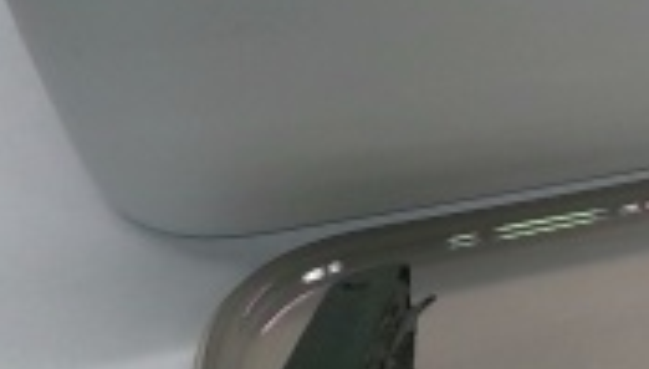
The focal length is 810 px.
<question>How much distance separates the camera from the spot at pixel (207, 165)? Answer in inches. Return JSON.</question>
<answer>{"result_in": 6.6}</answer>
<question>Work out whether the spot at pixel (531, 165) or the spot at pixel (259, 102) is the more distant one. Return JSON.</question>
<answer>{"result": "spot at pixel (531, 165)"}</answer>
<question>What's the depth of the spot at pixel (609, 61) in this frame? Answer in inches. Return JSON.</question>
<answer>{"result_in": 6.5}</answer>
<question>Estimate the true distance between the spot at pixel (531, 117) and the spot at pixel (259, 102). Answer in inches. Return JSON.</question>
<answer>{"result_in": 2.3}</answer>
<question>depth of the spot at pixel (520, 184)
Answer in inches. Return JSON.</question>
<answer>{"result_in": 7.5}</answer>
